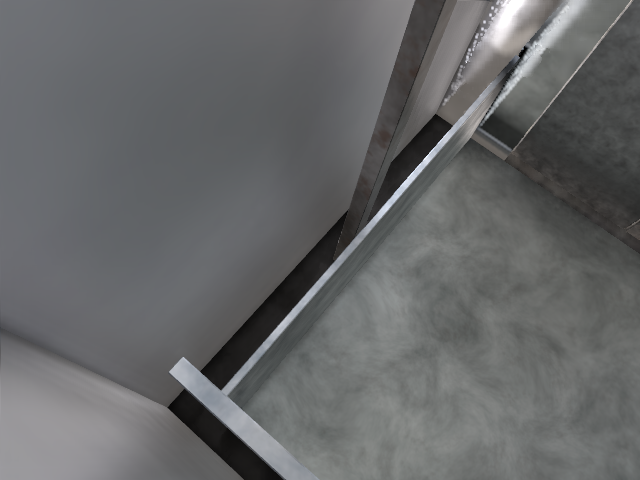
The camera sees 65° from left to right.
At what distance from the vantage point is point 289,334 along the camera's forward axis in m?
1.387

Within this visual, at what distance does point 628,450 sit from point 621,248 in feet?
2.472

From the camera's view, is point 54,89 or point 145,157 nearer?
point 54,89

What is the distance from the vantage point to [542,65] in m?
1.696

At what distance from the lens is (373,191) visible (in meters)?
1.350

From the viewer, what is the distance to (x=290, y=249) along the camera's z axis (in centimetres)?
160.6

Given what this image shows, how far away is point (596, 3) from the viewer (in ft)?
4.741

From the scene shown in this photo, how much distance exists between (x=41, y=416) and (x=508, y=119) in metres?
1.920

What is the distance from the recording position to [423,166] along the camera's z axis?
4.856ft

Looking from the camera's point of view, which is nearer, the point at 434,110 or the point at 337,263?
the point at 337,263

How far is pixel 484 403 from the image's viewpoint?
167.9 centimetres

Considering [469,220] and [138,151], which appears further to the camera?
[469,220]

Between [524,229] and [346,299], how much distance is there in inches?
30.58

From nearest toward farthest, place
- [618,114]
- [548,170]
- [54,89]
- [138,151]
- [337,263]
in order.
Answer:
[54,89] < [138,151] < [337,263] < [618,114] < [548,170]

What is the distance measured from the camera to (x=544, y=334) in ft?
5.892

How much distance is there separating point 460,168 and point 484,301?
56.7 centimetres

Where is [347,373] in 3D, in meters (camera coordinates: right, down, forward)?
(0.093, 0.449, 1.677)

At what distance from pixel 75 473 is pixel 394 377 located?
141.6cm

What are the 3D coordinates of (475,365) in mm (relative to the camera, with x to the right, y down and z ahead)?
(539, 435, 1728)

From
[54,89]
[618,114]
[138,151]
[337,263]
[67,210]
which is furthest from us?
[618,114]

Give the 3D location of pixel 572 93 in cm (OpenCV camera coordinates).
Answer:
(88.5, -51.3, 174.5)

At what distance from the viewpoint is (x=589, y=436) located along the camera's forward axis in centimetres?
166.7

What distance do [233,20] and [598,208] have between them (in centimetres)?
190.1
